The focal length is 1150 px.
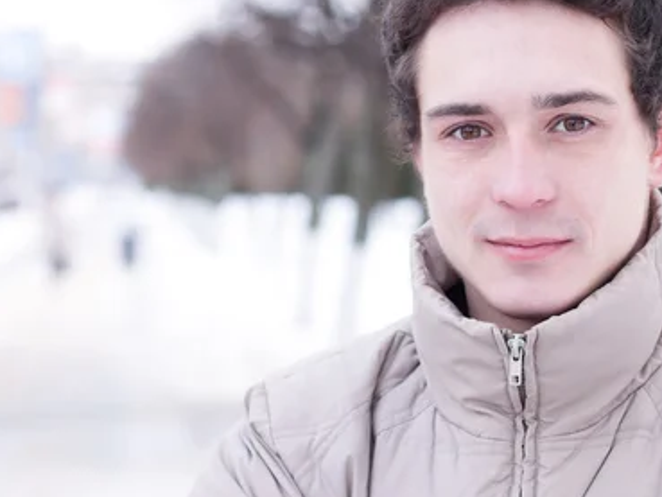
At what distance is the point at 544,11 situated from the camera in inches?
64.9

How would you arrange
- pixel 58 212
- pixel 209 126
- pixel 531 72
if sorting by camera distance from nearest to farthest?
pixel 531 72
pixel 58 212
pixel 209 126

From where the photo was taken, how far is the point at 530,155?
166 cm

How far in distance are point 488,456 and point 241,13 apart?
13.5 meters

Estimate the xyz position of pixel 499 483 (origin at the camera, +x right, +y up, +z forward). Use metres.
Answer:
(0.25, -0.34, 1.68)

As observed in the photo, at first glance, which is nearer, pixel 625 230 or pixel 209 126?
pixel 625 230

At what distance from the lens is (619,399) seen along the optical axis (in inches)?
66.3

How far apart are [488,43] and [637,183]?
0.33 metres

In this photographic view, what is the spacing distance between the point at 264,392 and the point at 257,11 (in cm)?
1252

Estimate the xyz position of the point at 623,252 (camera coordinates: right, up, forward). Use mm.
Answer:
(445, -6, 1731)

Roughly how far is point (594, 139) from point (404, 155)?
52 cm

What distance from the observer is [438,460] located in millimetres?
1750

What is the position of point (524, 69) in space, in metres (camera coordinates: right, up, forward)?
(0.28, 0.26, 1.64)

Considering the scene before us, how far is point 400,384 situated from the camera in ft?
6.16

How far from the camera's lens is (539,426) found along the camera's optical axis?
1676mm

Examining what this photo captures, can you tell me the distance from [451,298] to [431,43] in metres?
0.44

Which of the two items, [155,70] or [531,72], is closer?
[531,72]

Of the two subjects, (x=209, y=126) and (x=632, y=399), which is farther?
(x=209, y=126)

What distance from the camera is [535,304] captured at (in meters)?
1.69

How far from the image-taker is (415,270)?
1.82 meters

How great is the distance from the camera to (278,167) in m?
43.1

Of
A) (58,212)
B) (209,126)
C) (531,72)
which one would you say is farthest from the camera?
(209,126)

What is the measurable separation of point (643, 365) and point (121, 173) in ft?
201
